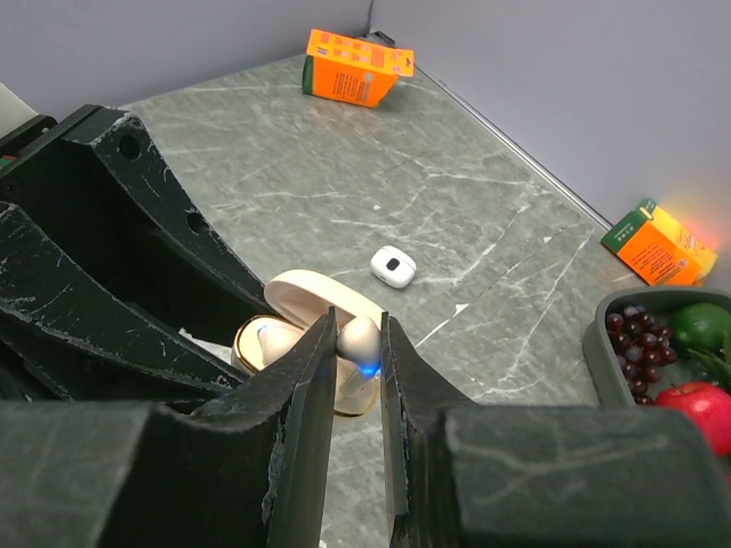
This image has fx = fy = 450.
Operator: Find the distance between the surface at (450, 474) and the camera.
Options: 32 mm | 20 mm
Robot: 32 mm
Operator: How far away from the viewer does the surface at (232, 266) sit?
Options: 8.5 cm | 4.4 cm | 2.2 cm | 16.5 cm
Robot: 16.5 cm
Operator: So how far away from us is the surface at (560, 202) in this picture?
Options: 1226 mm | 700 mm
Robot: 700 mm
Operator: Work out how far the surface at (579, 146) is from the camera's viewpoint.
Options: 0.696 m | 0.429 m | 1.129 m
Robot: 0.696 m
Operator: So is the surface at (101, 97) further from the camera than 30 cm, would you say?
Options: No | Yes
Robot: Yes
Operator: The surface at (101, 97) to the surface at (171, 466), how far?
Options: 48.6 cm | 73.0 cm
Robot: 73.0 cm
